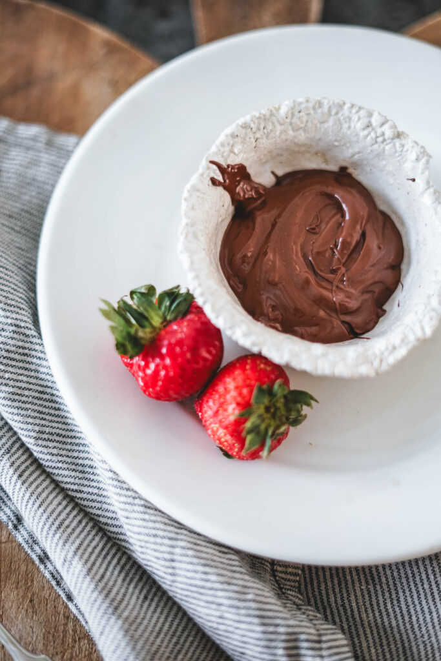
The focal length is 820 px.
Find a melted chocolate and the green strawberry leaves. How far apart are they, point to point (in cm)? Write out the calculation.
Melted chocolate: at (308, 252), depth ≈ 32.3 cm
Green strawberry leaves: at (144, 315), depth ≈ 29.5 cm
Gap in the image plane ≈ 6.8 cm
Depth gap = 32.3 - 29.5 = 2.8 cm
Total distance = sqrt(gap in the image plane^2 + depth gap^2) = sqrt(6.8^2 + 2.8^2) = 7.4 cm
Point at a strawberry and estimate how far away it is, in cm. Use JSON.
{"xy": [165, 341], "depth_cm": 29.6}
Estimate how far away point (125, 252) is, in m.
0.35
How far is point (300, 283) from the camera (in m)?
0.32
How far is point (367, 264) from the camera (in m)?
0.32
